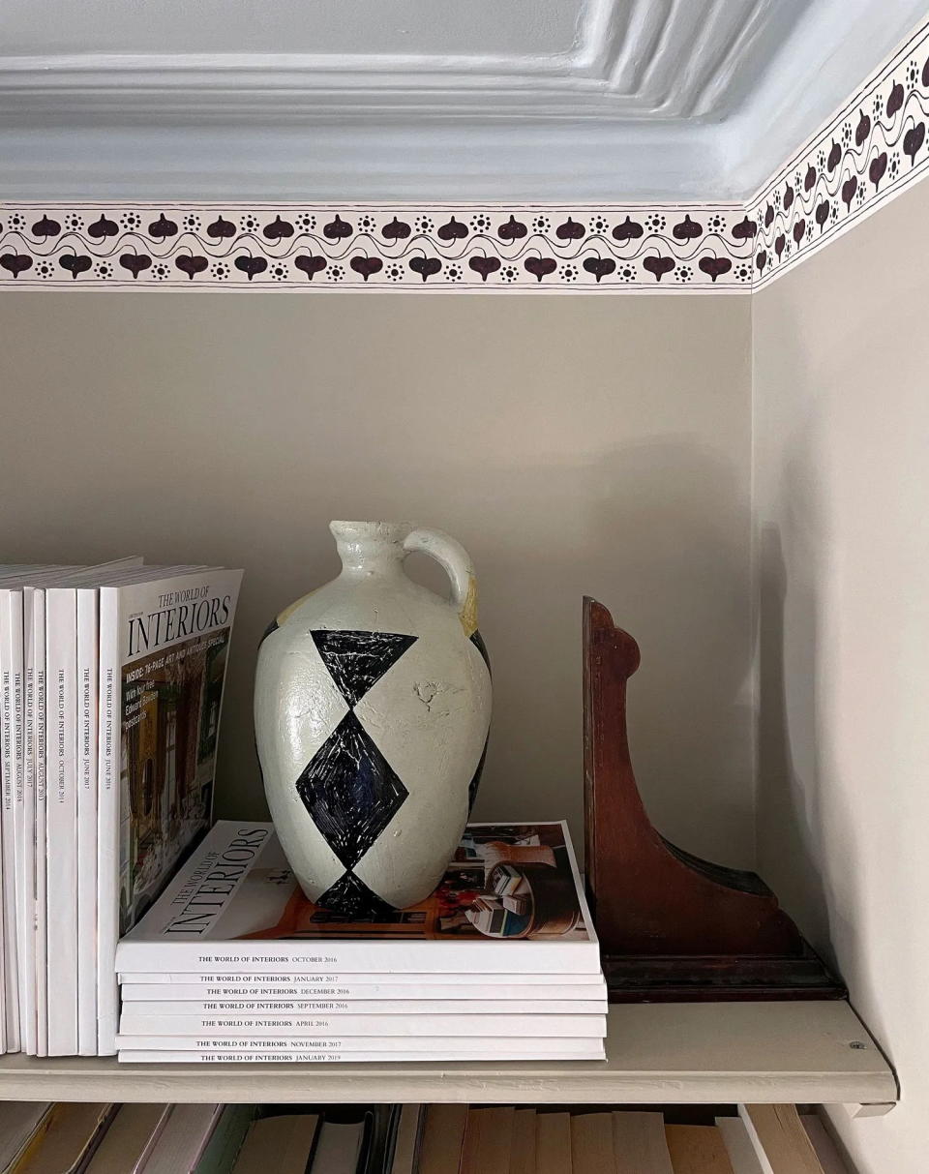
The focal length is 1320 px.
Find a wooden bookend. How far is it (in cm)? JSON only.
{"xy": [661, 880], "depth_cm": 86.0}
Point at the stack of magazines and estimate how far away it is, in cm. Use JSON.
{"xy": [370, 970], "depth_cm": 76.6}
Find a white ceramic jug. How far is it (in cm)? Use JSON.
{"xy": [374, 722], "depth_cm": 79.6}
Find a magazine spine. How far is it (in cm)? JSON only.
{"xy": [343, 1050], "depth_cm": 76.6}
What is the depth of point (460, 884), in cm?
86.5
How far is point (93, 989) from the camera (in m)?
0.774
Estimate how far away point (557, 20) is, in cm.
81.5
